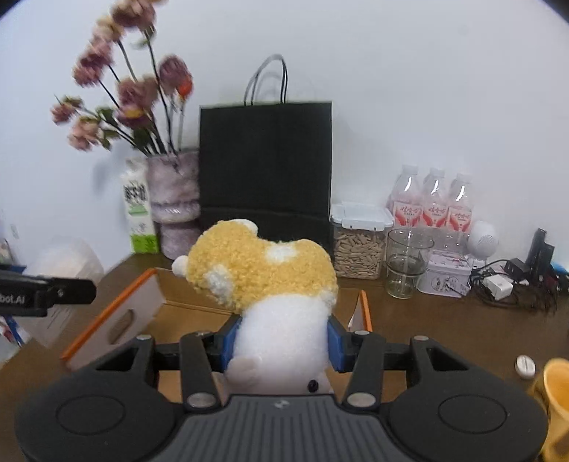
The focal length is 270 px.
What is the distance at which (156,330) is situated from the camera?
371 millimetres

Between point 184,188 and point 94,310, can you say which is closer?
point 94,310

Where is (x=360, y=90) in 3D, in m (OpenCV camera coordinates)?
(0.156, -0.292, 0.493)

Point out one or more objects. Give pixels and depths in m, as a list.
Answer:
- plush toy (268, 285): 0.140 m
- open cardboard box (114, 321): 0.304 m

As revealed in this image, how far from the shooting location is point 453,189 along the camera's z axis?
1.632 ft

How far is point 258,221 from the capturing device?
0.518 metres

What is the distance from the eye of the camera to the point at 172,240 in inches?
22.82

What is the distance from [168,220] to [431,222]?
21.62 inches

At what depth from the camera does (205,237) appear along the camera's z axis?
0.164m

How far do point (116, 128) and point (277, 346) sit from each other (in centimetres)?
60.2

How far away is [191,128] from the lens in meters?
0.592

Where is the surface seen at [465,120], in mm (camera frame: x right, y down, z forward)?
(384, -247, 455)

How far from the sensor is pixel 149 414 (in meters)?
0.043

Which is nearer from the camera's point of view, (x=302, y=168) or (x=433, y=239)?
(x=302, y=168)

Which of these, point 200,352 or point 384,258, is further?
point 384,258

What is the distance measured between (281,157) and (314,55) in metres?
0.251

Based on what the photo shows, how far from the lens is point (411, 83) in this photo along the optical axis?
460mm

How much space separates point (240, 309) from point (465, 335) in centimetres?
40.6
